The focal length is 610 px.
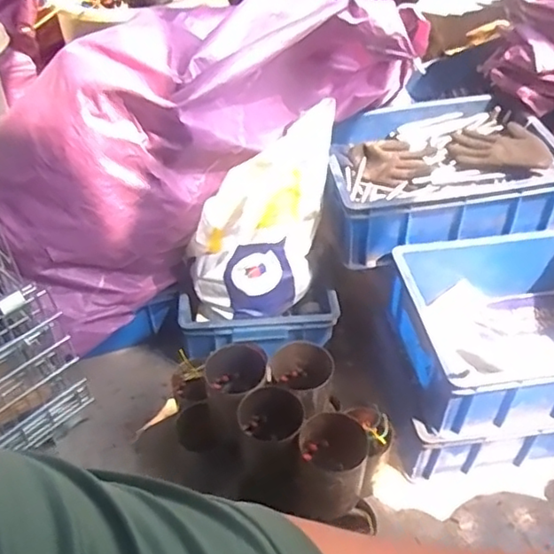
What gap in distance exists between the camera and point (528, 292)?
114.5 cm

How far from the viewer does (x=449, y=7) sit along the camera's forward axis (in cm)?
136.6

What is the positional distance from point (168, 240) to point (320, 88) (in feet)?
1.271

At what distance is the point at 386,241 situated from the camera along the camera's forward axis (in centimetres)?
103.3

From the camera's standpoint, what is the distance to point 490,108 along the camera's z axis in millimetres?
1188

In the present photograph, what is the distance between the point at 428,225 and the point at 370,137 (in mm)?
250

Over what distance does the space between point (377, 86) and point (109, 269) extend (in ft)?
1.887

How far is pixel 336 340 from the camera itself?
47.73 inches

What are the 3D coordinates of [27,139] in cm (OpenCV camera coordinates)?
(-38.9, -21.4, 93.9)

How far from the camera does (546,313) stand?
3.615 feet

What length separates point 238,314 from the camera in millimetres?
1089

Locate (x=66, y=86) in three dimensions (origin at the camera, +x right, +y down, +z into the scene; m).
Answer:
(-0.319, -0.289, 0.918)

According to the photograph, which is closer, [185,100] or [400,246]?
[185,100]

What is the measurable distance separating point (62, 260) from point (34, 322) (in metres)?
0.168

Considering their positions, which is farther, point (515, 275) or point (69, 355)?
point (515, 275)

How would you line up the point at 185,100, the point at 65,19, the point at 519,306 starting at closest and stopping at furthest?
the point at 185,100, the point at 519,306, the point at 65,19

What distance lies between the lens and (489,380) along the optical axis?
0.848 metres

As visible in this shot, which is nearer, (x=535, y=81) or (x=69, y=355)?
(x=69, y=355)

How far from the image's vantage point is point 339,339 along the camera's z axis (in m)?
1.212

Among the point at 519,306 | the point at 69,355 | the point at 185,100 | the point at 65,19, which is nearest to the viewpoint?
the point at 185,100

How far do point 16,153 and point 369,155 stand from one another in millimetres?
618

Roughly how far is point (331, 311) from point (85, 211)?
1.518 ft

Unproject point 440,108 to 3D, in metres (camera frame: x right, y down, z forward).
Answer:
(0.312, -0.323, 1.180)
